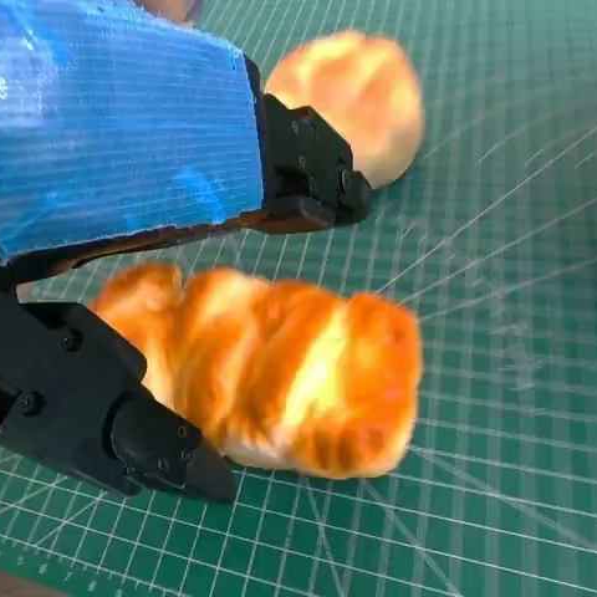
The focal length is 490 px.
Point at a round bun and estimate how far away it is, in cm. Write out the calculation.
Pixel: (360, 86)
Endpoints: (304, 43), (419, 146)
Apparent size = sqrt((419 - 304)^2 + (146 - 43)^2) = 154 px
True size: about 6.9 cm
Distance = focal length * true size / apparent size = 490 * 6.9 / 154 = 22.0 cm
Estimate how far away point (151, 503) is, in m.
0.166
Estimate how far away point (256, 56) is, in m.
0.308
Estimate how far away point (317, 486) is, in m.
0.158
